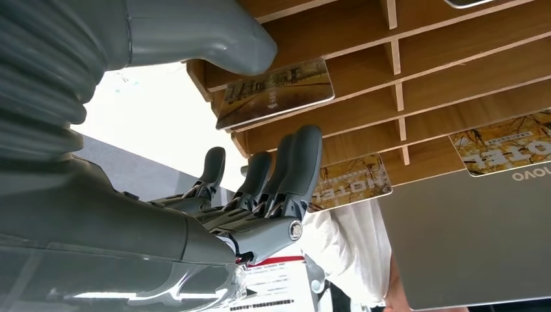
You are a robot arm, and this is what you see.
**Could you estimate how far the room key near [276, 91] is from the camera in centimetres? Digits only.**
13.4

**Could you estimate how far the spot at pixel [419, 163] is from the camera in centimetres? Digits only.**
20.2

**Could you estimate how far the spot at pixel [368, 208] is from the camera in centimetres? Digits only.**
68.0

